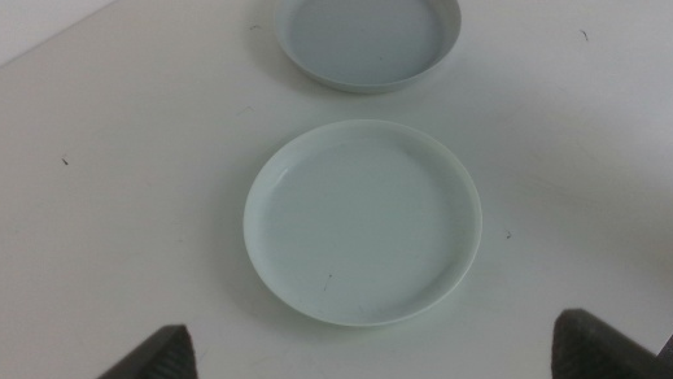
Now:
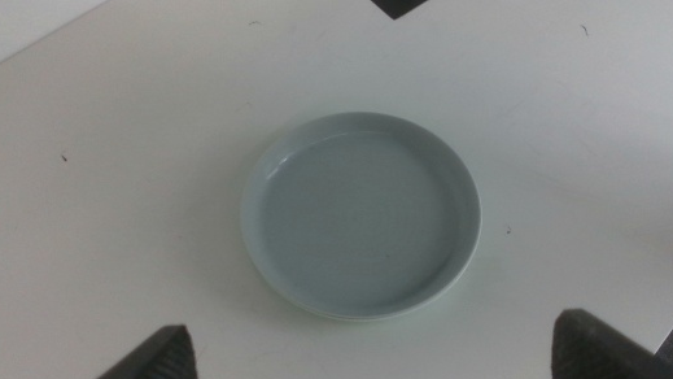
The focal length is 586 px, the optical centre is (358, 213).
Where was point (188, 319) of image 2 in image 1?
[189, 321]
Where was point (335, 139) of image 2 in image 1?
[335, 144]
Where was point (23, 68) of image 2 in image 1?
[25, 72]
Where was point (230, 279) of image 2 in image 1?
[230, 284]
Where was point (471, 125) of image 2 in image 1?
[471, 130]
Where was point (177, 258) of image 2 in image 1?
[177, 263]
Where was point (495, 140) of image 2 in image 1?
[496, 146]
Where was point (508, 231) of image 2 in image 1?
[509, 236]
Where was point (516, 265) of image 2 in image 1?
[516, 270]
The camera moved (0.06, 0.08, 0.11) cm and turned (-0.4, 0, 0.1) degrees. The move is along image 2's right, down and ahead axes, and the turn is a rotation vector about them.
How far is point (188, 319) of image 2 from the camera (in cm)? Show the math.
Match in image 1: (189, 321)
Lens distortion: small
With the camera's turn undone = (189, 321) rotated by (0.4, 0, -0.1) degrees = (189, 317)
Shift in y = 317 - 319 = -2 px, too small to triangulate
Estimated depth ≈ 44.1 cm
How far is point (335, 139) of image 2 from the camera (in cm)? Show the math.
Match in image 1: (335, 144)
Lens distortion: small
With the camera's turn undone = (335, 144) rotated by (0.4, 0, -0.1) degrees = (335, 140)
Shift in y = 140 - 139 = 1 px, too small to triangulate
Estimated depth ≈ 53.3 cm
